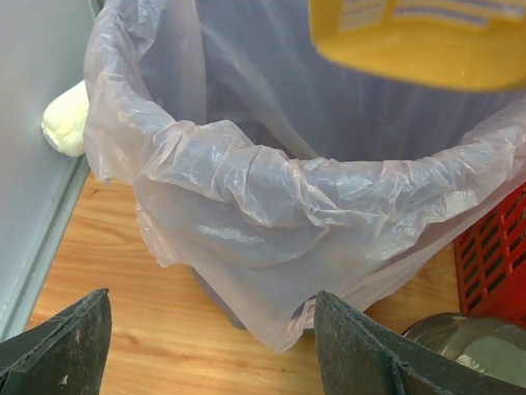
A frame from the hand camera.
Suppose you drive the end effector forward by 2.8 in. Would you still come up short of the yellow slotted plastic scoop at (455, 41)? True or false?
true

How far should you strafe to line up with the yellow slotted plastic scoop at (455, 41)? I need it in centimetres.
11.8 cm right

